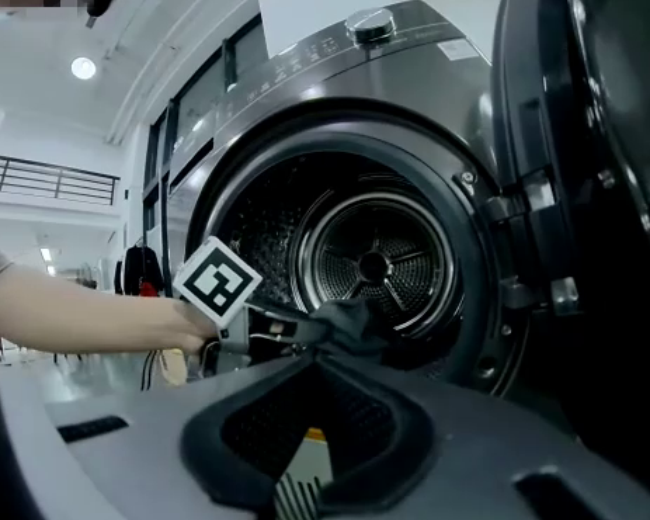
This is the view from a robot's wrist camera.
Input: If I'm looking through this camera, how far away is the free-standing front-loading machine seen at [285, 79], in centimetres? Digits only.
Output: 23.0
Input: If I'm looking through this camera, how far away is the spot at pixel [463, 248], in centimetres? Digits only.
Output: 17.5
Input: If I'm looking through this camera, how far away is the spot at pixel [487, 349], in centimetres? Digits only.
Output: 16.4
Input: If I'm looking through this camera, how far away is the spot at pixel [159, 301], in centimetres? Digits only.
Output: 20.5
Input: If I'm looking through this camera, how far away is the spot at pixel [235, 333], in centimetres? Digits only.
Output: 19.9
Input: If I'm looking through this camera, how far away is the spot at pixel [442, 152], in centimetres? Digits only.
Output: 17.7
